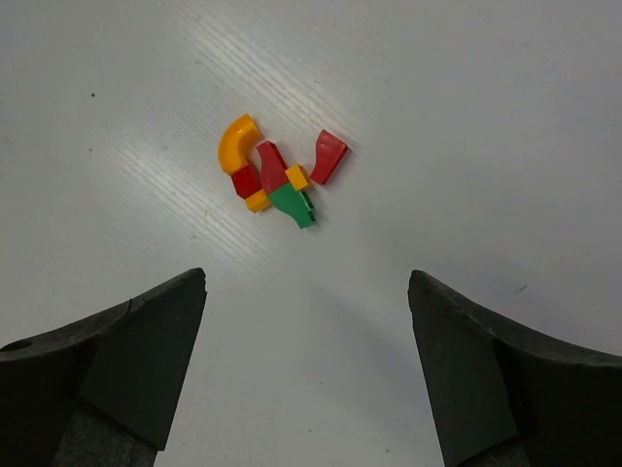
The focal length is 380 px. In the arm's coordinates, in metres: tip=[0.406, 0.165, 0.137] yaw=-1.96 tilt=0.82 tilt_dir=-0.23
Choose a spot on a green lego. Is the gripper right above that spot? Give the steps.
Green lego: at (290, 201)
Going straight down, the gripper lands at: (341, 245)
Error right in the picture ≈ -0.033 m
Error up in the picture ≈ 0.031 m
Picture right, in the arm's axes = (cos(yaw), sin(yaw)) = (cos(-1.96), sin(-1.96)) = (-0.379, -0.925)
Picture up, in the arm's axes = (-sin(yaw), cos(yaw)) = (0.925, -0.379)
Move = error right * picture right + error up * picture up = -0.033 * (-0.379, -0.925) + 0.031 * (0.925, -0.379) = (0.041, 0.019) m
Target = tip + move = (0.406, 0.165) + (0.041, 0.019) = (0.447, 0.184) m
Length of the move = sqrt(0.041^2 + 0.019^2) = 0.045 m
Lined up (within 0.02 m)? 0.045 >= 0.02, so no
